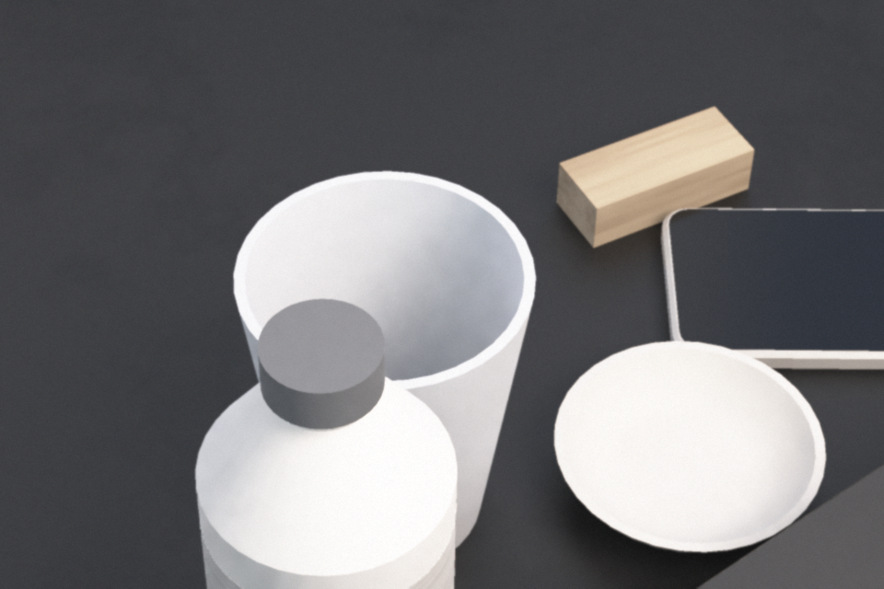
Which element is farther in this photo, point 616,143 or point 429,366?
point 616,143

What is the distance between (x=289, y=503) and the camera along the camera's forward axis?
0.520 m

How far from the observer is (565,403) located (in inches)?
26.66

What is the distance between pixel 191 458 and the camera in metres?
0.684

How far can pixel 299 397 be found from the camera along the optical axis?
1.651ft

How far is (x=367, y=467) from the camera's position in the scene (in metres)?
0.520

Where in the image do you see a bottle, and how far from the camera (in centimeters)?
(327, 467), 51.7 centimeters

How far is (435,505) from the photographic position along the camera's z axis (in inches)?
21.02

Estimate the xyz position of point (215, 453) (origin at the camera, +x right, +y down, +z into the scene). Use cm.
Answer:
(-5.6, 3.9, 53.8)

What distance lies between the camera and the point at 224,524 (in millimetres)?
530

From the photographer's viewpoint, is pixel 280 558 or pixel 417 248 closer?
pixel 280 558

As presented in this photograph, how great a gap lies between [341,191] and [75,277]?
0.478ft

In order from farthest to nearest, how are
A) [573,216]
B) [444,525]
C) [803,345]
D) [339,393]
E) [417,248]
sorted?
[573,216] → [803,345] → [417,248] → [444,525] → [339,393]

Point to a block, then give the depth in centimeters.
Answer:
[654, 176], 74.7 centimeters

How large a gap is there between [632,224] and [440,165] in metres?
0.074

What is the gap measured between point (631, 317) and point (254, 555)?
23.6 centimetres

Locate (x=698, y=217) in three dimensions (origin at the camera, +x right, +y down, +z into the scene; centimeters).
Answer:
(8.8, -2.7, 74.9)

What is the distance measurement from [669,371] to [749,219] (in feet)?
0.263

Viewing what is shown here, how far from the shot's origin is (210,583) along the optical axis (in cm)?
55.9
